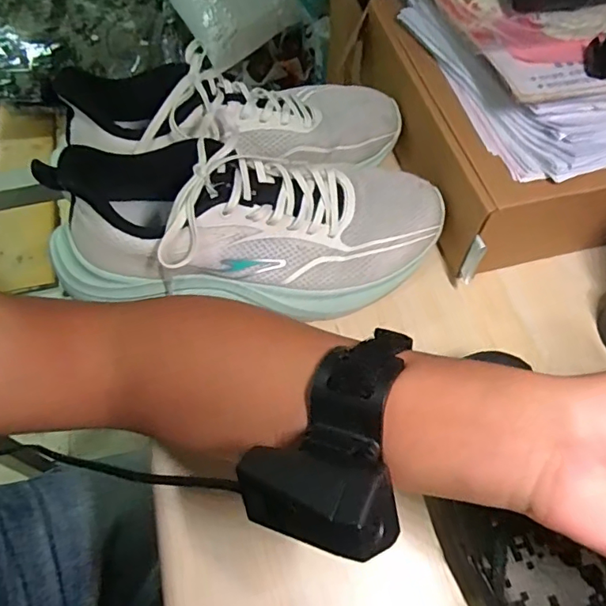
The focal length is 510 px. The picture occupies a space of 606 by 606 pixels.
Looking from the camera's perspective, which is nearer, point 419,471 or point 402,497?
point 419,471

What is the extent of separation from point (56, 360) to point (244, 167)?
0.16 m

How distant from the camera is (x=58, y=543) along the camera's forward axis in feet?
1.63

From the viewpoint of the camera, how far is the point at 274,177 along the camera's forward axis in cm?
35.3

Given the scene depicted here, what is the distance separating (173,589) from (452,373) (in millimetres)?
213

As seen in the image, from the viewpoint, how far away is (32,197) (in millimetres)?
569

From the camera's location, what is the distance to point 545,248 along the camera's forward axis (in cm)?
41.7

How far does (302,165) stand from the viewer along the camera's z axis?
366mm

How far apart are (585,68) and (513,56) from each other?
52 millimetres

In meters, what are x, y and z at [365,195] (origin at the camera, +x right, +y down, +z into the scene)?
(0.047, -0.081, 0.384)

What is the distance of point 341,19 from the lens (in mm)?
890

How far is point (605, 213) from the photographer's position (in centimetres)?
38.6

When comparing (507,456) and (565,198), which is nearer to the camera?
(507,456)

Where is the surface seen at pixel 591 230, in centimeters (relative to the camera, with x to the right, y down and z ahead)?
(23.3, -5.9, 40.7)

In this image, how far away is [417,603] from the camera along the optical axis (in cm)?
30.7

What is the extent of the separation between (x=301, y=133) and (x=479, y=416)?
0.27 meters

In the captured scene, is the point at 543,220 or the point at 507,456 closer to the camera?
the point at 507,456

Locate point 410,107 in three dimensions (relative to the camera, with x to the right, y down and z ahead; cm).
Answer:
(10.4, -18.7, 48.3)

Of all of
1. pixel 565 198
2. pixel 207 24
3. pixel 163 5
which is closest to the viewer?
pixel 565 198

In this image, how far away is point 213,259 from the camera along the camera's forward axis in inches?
13.34

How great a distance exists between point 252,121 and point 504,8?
0.733 ft

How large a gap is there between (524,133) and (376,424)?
0.26 meters

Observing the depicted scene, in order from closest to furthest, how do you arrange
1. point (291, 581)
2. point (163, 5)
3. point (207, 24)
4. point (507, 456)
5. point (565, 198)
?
point (507, 456) → point (291, 581) → point (565, 198) → point (207, 24) → point (163, 5)
